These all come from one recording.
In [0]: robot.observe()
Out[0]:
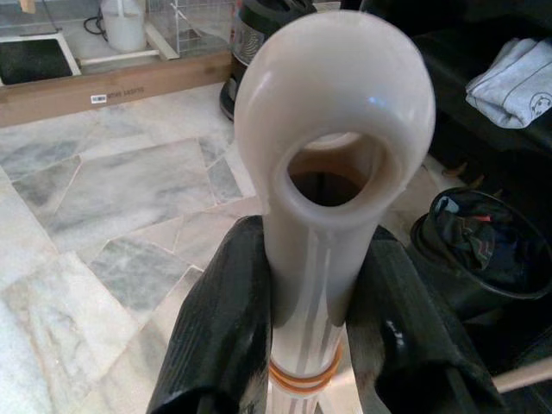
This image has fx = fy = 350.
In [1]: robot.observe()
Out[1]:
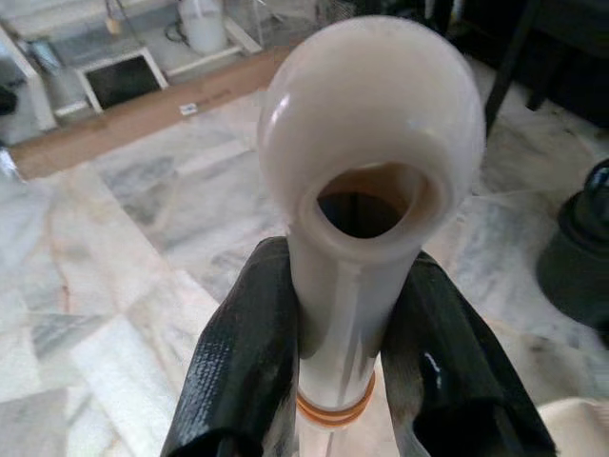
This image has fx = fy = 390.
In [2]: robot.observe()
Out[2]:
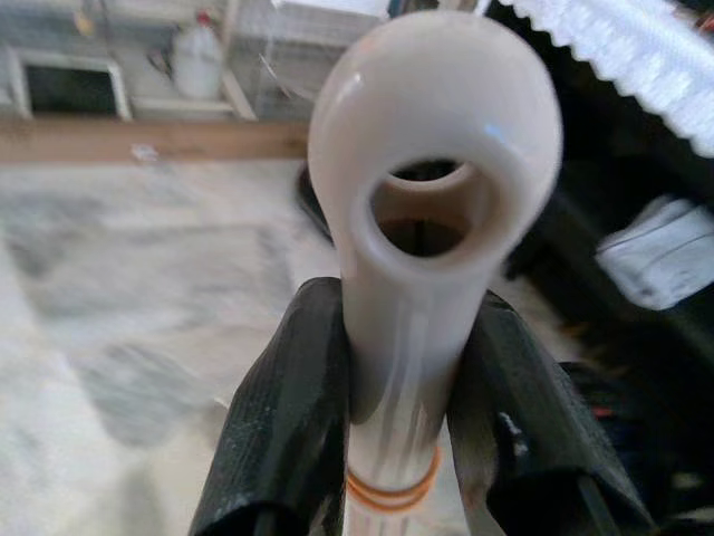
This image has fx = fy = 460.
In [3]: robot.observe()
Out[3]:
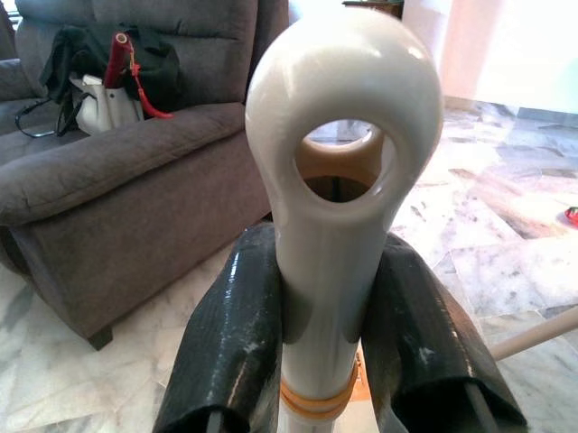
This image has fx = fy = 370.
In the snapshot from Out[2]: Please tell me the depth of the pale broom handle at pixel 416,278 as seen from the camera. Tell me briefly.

Approximately 0.061 m.

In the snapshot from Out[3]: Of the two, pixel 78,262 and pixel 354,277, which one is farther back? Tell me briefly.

Pixel 78,262 is more distant.

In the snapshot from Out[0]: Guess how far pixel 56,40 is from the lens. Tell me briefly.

It's roughly 1.209 m from the lens.

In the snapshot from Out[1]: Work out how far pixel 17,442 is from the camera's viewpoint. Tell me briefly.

Close to 0.787 m.

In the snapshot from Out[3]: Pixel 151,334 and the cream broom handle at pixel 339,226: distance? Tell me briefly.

That's roughly 1.116 m.

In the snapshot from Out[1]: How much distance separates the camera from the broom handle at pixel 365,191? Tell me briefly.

Roughly 0.065 m.

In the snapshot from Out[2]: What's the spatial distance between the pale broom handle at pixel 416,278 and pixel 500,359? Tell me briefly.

The distance is about 0.021 m.

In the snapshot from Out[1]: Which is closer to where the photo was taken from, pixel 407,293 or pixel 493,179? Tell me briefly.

It looks like pixel 407,293 is nearer.

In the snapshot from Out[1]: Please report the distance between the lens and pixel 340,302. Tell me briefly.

About 0.067 m.

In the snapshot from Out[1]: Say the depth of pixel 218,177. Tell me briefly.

1.124 m, roughly.

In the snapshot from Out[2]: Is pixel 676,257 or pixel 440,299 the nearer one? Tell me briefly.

Closer: pixel 440,299

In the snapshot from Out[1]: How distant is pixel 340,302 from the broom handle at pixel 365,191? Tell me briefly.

0.019 m

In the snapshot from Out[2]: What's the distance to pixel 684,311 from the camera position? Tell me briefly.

About 0.813 m.

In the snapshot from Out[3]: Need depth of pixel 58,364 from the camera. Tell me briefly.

Estimated at 0.972 m.

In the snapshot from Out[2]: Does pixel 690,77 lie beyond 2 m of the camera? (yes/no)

no

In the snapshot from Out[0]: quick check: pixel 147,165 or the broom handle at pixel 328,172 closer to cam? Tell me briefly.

The broom handle at pixel 328,172 is nearer the lens.

